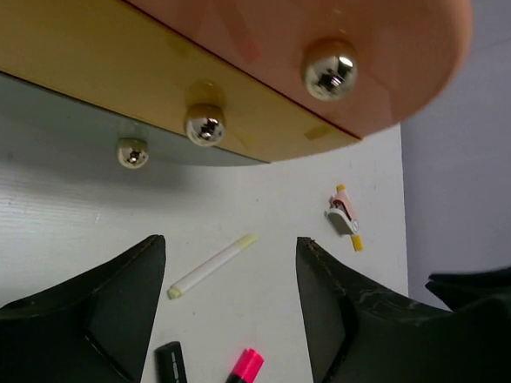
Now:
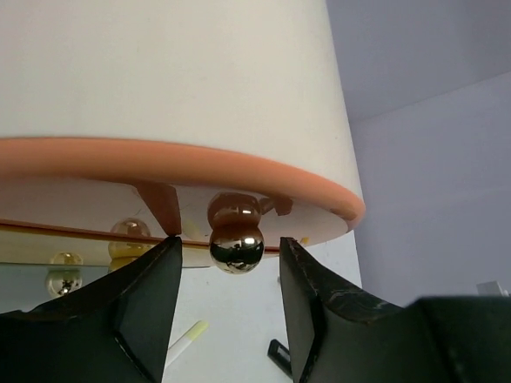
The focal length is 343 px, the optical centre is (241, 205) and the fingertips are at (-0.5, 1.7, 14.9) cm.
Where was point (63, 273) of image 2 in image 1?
[132, 143]
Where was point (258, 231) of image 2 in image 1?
[353, 51]
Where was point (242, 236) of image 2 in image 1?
[337, 53]
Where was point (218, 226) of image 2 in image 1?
[313, 41]
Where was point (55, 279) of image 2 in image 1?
[124, 148]
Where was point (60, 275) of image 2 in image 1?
[129, 144]
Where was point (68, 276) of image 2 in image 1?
[136, 146]
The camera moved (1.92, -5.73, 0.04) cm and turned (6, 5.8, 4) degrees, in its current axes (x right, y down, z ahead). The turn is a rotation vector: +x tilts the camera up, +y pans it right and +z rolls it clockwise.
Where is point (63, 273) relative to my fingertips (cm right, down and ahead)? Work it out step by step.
Same point in image 1: (132, 143)
Lens distortion: small
Corrected for the turn = (132, 143) rotated by (-6, -5.8, -4) degrees = (91, 187)
Disparity in y = 187 - 273 = -86 px
Pixels from centre = 187 - 205 = -18 px
Depth = (focal length * move down - pixels from centre * move ahead) / disparity = (343 * (-5.73) - (-18) * 0.04) / (-86) = (-1965.39 - (-0.72)) / (-86) = -1964.67 / (-86) = 22.8 cm
Right of the camera = (x - centre x) * depth / focal length = (63 - 241) * 22.8 / 343 = -11.8 cm
Down from the camera = (y - centre y) * depth / focal length = (273 - 205) * 22.8 / 343 = 4.5 cm
Offset = (right, down, depth) - fingertips = (-11.8, 4.5, 22.8) - (-0.5, 1.7, 14.9) = (-11.3, 2.8, 7.9) cm
Would the fingertips close on that exact spot? no
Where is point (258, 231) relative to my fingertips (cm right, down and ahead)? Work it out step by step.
Same point in image 1: (353, 51)
Lens distortion: small
Corrected for the turn = (353, 51) rotated by (-6, -5.8, -4) degrees = (303, 90)
Disparity in y = 90 - 231 = -141 px
Pixels from centre = 90 - 205 = -115 px
Depth = (focal length * move down - pixels from centre * move ahead) / disparity = (343 * (-5.73) - (-115) * 0.04) / (-141) = (-1965.39 - (-4.6)) / (-141) = -1960.79 / (-141) = 13.9 cm
Right of the camera = (x - centre x) * depth / focal length = (258 - 241) * 13.9 / 343 = 0.7 cm
Down from the camera = (y - centre y) * depth / focal length = (231 - 205) * 13.9 / 343 = 1.1 cm
Offset = (right, down, depth) - fingertips = (0.7, 1.1, 13.9) - (-0.5, 1.7, 14.9) = (1.2, -0.6, -1.0) cm
Would the fingertips close on that exact spot? maybe
